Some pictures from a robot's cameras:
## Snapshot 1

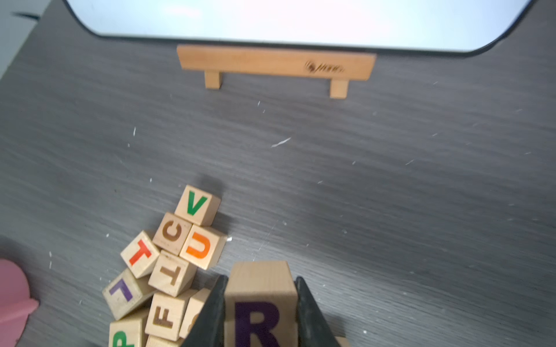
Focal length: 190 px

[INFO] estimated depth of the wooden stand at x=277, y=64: 193 millimetres
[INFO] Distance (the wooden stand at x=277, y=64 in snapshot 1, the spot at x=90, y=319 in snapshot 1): 311 millimetres
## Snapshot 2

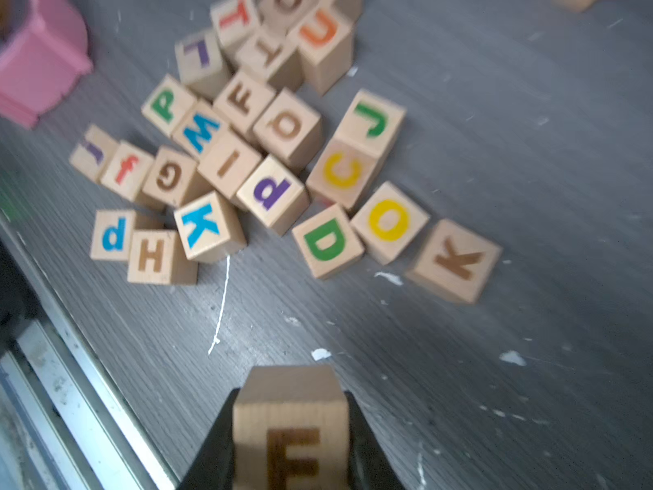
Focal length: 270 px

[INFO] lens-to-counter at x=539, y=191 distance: 167 millimetres
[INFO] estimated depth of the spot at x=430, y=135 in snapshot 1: 212 millimetres
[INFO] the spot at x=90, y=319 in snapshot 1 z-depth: 202 millimetres
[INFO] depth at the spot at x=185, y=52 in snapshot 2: 172 millimetres
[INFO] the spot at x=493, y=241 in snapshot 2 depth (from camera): 165 millimetres
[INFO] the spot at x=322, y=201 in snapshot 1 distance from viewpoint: 206 millimetres
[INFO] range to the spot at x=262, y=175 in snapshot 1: 219 millimetres
